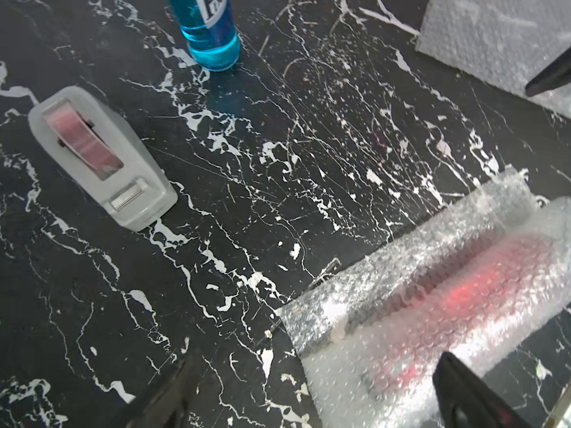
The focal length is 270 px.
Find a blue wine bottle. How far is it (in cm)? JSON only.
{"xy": [201, 4], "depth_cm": 21.9}
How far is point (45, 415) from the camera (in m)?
0.22
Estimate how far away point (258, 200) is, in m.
0.28
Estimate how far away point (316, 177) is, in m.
0.29
